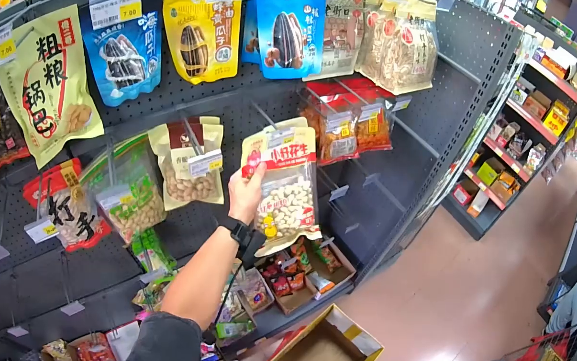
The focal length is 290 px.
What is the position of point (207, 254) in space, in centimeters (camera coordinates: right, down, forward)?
(-13.9, 12.4, 47.3)

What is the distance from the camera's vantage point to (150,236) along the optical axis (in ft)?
2.389

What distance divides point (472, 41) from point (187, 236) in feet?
3.516

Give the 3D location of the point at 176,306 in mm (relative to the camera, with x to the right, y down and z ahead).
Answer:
(-184, 201, 417)

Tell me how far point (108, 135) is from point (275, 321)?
114.8 centimetres

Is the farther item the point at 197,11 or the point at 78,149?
the point at 78,149

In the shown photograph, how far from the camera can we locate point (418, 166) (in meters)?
0.969

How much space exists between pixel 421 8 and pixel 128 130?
0.750 m

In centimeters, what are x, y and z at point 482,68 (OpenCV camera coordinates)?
(53.2, -31.1, 64.2)

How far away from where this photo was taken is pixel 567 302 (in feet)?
3.867

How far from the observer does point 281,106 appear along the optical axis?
79.2cm

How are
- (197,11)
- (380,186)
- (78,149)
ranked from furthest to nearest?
1. (380,186)
2. (78,149)
3. (197,11)

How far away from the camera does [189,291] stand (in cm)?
43.3

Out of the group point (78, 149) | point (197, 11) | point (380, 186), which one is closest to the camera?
point (197, 11)

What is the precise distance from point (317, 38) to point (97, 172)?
0.533 meters

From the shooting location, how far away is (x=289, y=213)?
1.989 ft

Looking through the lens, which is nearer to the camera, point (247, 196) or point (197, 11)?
point (197, 11)

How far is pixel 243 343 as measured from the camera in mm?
1211

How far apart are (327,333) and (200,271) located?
2.607 feet

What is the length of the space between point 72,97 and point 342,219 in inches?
51.22

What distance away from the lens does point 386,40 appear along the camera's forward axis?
637 millimetres

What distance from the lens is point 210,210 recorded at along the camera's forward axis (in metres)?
0.909
